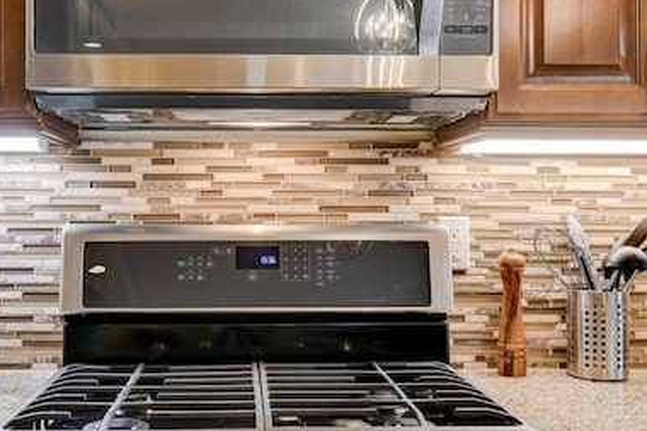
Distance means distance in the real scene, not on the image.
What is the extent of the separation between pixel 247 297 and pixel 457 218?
0.50 metres

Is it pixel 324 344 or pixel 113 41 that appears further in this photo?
pixel 324 344

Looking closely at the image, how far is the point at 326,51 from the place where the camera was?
4.05ft

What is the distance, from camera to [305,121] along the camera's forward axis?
1.51 m

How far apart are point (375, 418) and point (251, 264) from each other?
0.45m

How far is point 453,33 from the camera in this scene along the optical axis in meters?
1.28

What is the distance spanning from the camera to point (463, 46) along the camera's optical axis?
4.20 ft

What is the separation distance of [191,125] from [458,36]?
0.56m

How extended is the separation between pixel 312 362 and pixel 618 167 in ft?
2.59

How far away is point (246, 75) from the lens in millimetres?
1224

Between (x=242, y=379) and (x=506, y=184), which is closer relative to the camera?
(x=242, y=379)

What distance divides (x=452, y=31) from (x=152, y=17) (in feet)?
1.63

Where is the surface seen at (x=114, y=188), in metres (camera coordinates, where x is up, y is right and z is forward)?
(0.06, -0.44, 1.56)

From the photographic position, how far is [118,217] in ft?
5.13

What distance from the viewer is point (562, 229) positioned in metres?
1.67

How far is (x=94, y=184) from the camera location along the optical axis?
1.56 metres

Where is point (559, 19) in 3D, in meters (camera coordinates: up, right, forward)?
(0.34, 0.40, 1.34)

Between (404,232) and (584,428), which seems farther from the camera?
(404,232)

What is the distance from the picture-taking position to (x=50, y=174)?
155 cm

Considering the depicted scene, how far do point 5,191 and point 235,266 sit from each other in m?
0.53

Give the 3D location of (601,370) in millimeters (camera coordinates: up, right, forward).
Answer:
(-308, 550, 1547)
